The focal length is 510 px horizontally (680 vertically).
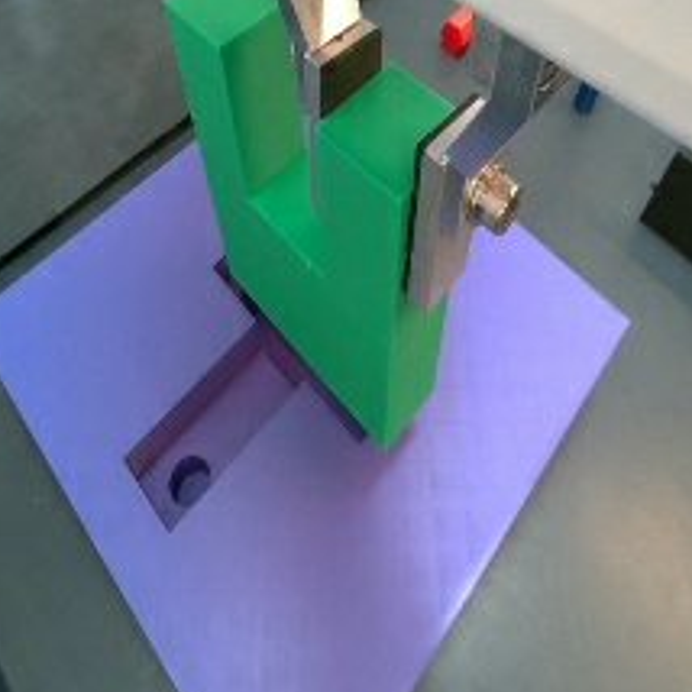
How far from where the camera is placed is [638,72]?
6.1cm

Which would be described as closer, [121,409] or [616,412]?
[121,409]

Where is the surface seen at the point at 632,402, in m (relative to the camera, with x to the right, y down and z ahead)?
(0.168, 0.025, 0.294)

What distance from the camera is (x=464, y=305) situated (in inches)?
9.93

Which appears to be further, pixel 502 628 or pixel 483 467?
pixel 502 628

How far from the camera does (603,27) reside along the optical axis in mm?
61

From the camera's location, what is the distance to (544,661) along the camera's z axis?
23.8 cm

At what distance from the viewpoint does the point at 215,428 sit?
0.246 meters

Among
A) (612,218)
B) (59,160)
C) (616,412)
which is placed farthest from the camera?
(612,218)

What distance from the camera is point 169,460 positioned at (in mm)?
239

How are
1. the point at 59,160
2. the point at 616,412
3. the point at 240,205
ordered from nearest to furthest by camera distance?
1. the point at 240,205
2. the point at 616,412
3. the point at 59,160

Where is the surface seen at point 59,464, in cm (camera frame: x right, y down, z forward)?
(-12.1, 3.8, 21.5)

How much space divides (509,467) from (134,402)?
16.7 cm

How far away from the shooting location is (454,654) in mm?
239

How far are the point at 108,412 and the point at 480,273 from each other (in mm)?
185

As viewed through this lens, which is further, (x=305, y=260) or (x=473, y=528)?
(x=473, y=528)

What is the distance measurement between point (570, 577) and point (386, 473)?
0.113 metres

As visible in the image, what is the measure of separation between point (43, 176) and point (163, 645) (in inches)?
9.84

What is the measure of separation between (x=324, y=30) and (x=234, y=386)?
0.508ft

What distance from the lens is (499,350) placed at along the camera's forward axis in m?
0.242

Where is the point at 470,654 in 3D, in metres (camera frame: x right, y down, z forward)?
(0.059, 0.109, 0.239)

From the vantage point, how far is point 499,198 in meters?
0.113

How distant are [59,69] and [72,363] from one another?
17.6 centimetres
